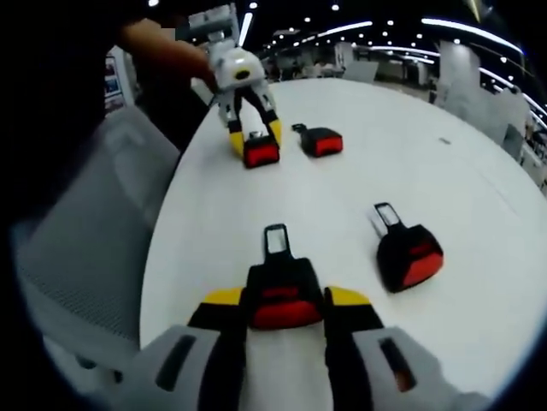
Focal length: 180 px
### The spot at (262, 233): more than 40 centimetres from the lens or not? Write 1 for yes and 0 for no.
0

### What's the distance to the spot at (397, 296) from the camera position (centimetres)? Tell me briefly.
The distance between the lens and the spot at (397, 296) is 10.9 centimetres.

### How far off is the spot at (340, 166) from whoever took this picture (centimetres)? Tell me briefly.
The distance from the camera to the spot at (340, 166) is 24.1 centimetres.

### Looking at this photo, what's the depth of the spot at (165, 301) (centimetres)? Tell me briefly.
From where the picture was taken, the spot at (165, 301) is about 12.9 centimetres away.

